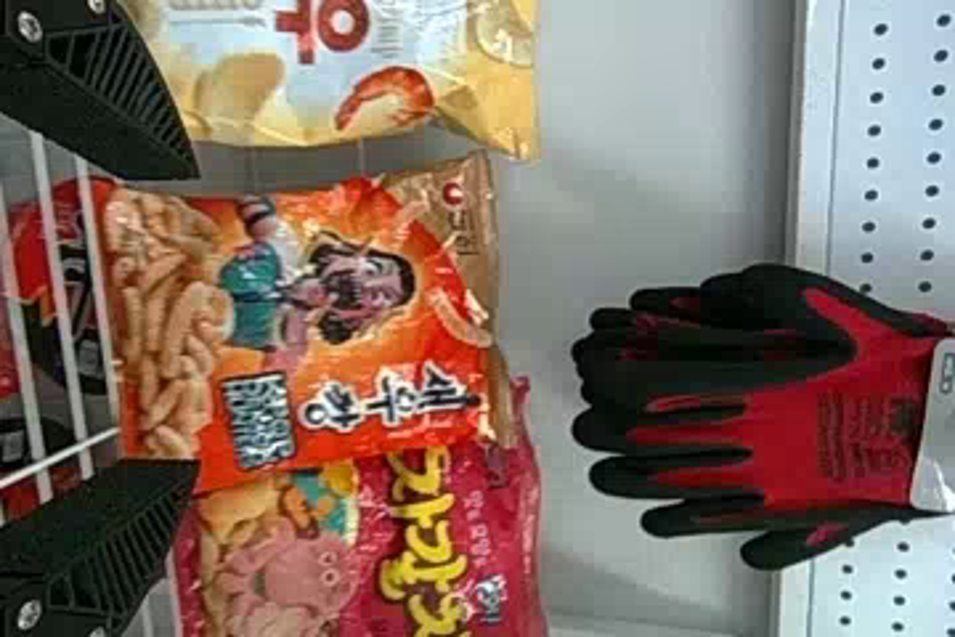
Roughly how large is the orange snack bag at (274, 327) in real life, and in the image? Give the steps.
Physical size ≈ 19.8 cm
Edges: (115, 340), (490, 311)
Apparent size = √((490 − 115)² + (340 − 311)²) = 376 px
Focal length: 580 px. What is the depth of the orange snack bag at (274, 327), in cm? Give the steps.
Depth = focal length × physical size / apparent size = 580 × 19.8 / 376 = 30.5 cm
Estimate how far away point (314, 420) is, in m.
0.301
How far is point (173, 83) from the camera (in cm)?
27.6
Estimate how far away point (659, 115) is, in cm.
33.7
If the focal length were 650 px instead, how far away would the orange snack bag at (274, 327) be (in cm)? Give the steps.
Depth = focal length × physical size / apparent size = 650 × 19.8 / 376 = 34.2 cm
